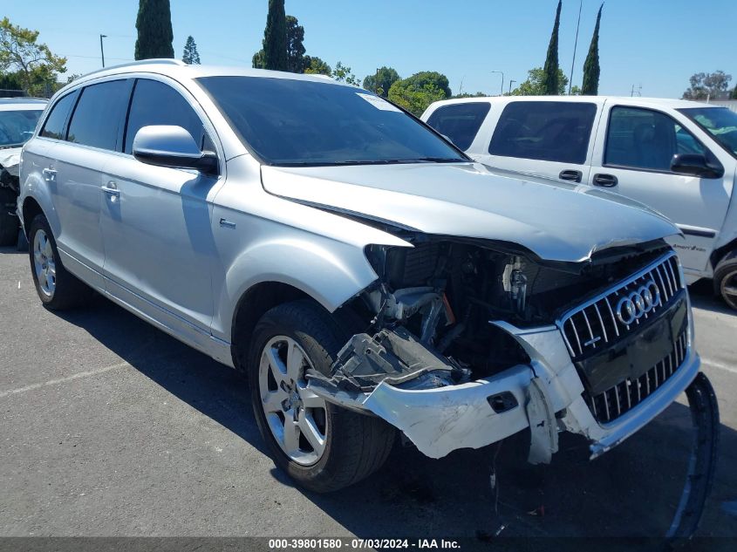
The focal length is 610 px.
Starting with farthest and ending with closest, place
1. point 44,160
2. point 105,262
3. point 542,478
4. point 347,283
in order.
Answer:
1. point 44,160
2. point 105,262
3. point 542,478
4. point 347,283

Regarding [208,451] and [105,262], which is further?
[105,262]

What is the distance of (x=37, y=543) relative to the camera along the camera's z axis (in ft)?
8.31

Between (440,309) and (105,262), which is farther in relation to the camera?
(105,262)

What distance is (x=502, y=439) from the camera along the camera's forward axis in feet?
7.41

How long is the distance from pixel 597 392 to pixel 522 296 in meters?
0.46

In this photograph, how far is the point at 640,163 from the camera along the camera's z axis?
19.7 ft

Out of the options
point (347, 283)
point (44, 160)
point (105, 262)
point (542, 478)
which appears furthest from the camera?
point (44, 160)

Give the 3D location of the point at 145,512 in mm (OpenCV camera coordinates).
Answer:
(-996, 1054, 2738)

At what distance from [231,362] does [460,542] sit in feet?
4.65

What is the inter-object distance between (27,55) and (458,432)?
45240 millimetres

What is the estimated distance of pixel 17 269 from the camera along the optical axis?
23.0 feet

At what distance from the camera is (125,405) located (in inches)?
146

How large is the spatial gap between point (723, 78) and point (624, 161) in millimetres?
76041

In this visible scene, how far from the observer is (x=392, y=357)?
2291mm

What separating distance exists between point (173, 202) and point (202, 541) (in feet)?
5.70

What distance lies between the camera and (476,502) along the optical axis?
2.84 metres

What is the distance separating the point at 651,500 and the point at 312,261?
1956 millimetres

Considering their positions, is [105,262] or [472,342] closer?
[472,342]

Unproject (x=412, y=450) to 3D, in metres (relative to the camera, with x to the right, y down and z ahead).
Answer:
(0.24, 0.92, 3.25)

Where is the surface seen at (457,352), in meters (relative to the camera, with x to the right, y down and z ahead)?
(0.37, 0.32, 2.57)

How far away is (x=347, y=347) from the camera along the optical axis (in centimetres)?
237

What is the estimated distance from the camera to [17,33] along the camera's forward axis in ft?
124
